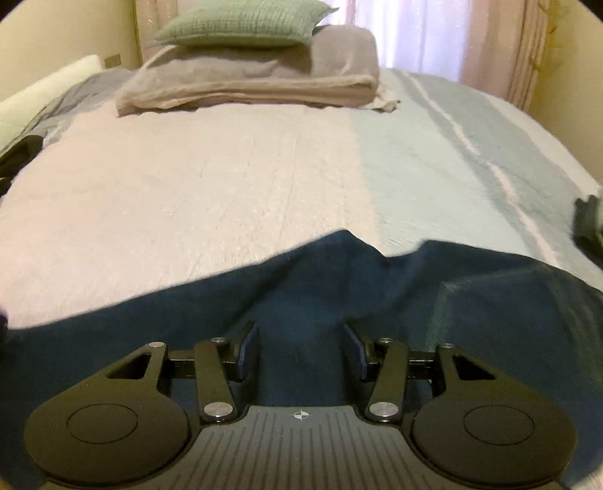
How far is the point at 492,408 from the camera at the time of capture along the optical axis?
4.8 centimetres

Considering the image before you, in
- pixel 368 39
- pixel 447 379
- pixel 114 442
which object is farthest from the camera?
pixel 368 39

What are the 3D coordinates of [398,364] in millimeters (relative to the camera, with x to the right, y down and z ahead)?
(31, 32, 75)

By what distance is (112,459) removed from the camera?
3.6 cm

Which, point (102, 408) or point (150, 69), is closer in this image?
point (102, 408)

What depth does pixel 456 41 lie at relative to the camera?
1.159 meters

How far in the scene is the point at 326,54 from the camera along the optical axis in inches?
19.25

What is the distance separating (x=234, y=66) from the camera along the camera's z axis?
0.515m

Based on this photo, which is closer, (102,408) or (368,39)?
(102,408)

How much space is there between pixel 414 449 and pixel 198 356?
68mm

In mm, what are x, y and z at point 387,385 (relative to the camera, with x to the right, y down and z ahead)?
(24, 33, 65)

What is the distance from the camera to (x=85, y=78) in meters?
0.842

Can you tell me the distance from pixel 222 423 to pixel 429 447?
0.045 metres

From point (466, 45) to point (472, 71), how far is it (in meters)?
0.196

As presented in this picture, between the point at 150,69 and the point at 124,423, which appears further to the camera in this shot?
the point at 150,69

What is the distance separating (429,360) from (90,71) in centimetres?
160.9

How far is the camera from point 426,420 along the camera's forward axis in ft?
0.163

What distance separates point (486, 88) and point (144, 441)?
222.8 cm

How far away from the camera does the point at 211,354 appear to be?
0.084 metres

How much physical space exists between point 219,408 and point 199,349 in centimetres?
3.3

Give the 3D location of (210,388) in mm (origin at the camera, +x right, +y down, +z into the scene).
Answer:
(-22, 34, 66)

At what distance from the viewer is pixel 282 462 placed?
0.143 ft

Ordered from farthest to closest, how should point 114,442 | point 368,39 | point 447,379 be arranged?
point 368,39
point 447,379
point 114,442
